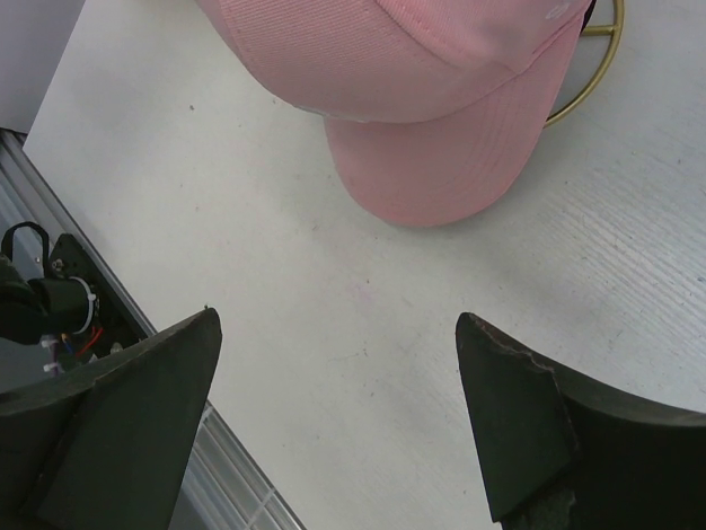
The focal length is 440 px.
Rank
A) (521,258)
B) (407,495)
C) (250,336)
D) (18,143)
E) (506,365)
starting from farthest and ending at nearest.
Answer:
(18,143), (250,336), (407,495), (521,258), (506,365)

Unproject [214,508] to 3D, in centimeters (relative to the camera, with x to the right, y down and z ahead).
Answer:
(-13.6, 23.9, 42.7)

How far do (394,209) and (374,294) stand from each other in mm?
86

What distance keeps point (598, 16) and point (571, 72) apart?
0.121 feet

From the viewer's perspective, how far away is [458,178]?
0.251 metres

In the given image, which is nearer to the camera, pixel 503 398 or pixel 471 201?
pixel 503 398

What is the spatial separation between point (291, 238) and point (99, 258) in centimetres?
28.1

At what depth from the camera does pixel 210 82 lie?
0.446 m

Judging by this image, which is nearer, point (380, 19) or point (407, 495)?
point (380, 19)

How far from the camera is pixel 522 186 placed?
0.302 meters

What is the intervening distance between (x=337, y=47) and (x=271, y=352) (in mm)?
303

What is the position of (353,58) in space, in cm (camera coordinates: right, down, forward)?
(0.0, -6.9, 14.8)

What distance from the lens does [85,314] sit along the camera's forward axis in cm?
48.9

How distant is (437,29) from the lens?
0.452ft

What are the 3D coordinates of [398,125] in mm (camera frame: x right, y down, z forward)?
(25, -75, 239)

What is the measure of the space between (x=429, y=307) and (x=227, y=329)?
204 mm

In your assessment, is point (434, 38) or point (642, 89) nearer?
point (434, 38)

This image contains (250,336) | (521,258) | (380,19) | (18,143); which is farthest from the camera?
(18,143)

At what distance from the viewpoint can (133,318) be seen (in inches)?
19.18

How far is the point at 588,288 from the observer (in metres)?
0.281

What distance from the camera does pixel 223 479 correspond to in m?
0.422

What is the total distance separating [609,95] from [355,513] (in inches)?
14.09

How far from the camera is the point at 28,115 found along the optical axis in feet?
2.093
